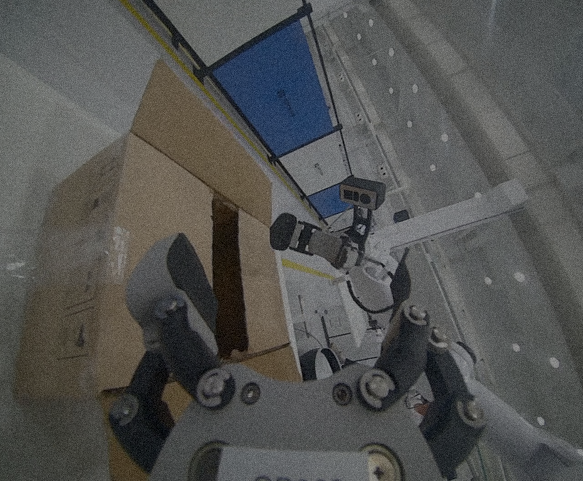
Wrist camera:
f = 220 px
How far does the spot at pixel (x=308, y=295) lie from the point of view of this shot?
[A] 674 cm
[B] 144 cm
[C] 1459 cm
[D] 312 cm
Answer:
[D]
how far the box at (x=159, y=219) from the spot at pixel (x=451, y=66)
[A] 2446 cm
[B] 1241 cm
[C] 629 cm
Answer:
[C]
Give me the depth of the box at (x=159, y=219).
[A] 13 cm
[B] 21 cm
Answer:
[B]
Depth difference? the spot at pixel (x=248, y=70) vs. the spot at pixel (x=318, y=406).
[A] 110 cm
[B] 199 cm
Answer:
[B]
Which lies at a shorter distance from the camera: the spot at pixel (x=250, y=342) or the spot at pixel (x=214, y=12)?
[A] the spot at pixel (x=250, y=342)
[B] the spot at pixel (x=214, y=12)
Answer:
[A]
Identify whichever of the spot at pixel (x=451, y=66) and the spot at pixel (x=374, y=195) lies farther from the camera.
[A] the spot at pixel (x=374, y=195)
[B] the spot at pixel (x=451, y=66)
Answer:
[B]
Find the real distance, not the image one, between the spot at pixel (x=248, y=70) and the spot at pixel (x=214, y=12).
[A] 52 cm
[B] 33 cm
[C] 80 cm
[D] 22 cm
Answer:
[A]
